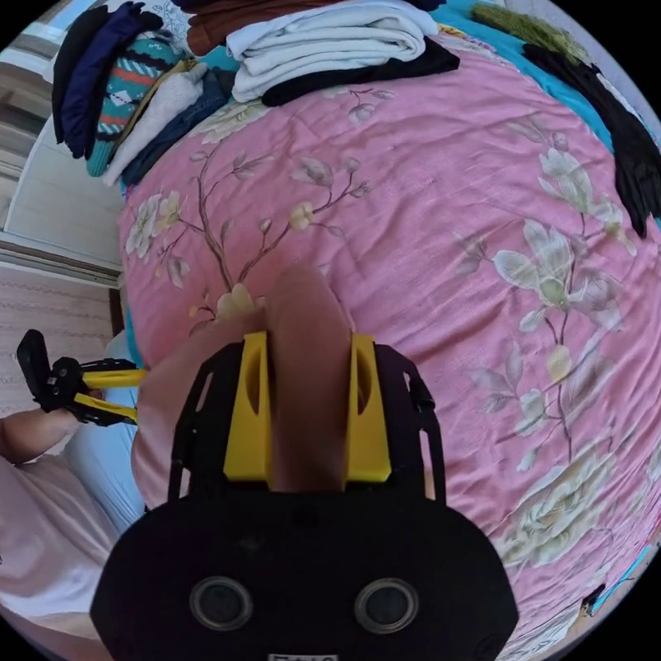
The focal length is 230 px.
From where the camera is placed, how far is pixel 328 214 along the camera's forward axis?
228 millimetres

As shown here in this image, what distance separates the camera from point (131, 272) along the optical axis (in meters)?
0.332

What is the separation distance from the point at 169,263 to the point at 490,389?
44.2cm

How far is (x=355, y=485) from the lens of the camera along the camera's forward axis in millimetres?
58

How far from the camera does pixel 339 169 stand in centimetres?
23.0

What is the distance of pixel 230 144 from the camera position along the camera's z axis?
11.10 inches

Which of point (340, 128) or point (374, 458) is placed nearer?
point (374, 458)

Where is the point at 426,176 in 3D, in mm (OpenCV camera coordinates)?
(107, -164, 207)

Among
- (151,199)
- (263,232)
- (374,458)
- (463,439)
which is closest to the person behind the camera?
(374,458)

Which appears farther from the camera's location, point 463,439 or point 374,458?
point 463,439

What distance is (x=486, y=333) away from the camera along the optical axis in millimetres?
193

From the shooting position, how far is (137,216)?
13.36 inches

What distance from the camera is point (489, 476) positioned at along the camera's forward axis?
0.598 ft

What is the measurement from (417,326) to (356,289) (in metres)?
0.067

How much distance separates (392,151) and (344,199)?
0.088m

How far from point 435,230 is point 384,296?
0.282ft

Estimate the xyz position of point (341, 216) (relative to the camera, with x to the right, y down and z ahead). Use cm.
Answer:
(1.3, -11.8, 22.5)

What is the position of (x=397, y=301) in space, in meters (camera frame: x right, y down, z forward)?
(0.064, -0.027, 0.212)

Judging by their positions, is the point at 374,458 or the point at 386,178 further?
the point at 386,178

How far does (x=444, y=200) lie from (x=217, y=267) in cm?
27.1

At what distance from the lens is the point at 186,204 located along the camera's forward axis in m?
0.286

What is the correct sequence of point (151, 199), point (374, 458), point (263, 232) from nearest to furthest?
point (374, 458), point (263, 232), point (151, 199)
